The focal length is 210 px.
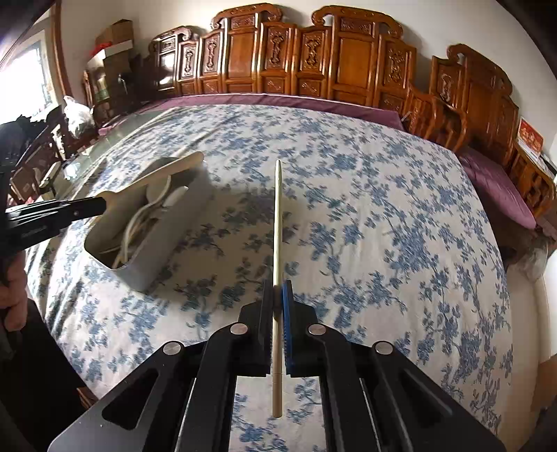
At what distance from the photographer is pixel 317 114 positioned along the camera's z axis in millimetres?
564

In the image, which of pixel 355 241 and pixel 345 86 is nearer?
pixel 355 241

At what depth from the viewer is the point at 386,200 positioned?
1.047 feet

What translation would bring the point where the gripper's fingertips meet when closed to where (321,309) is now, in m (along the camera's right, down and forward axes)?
(0.045, 0.043, 0.085)

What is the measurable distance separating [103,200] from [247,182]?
231 mm

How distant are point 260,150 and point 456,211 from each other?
41.6 centimetres

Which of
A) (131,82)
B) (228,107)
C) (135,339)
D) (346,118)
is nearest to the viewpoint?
(135,339)

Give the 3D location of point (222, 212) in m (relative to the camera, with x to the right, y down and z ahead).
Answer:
(-0.080, -0.032, 0.306)

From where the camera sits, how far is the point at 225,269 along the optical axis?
0.811 feet

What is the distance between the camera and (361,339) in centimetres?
19.1

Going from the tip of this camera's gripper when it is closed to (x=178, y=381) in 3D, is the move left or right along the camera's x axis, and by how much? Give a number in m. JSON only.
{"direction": "left", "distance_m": 0.034}

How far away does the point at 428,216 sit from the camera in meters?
0.298

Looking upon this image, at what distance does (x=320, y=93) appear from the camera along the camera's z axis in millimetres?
1039

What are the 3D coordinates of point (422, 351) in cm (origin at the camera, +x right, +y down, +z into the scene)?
(16.1, 13.0, 17.1)

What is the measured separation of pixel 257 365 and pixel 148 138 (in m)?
0.685

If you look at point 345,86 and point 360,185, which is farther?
point 345,86

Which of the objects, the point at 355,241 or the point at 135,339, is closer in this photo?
the point at 135,339

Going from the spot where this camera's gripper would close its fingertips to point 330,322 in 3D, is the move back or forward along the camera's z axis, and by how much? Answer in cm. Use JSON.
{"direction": "forward", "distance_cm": 7.5}

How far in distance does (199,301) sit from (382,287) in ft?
0.690

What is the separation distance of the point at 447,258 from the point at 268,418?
31.1 centimetres

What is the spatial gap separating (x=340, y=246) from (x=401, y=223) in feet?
0.379

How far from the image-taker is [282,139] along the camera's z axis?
44.7cm

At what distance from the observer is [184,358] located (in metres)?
0.064

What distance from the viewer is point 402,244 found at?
26.4cm

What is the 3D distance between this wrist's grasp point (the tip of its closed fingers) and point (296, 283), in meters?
0.109

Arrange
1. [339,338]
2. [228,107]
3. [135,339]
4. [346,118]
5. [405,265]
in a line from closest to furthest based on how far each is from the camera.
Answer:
[339,338] < [135,339] < [405,265] < [346,118] < [228,107]

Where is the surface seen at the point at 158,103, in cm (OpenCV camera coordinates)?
(-93.2, -102.8, 125.6)
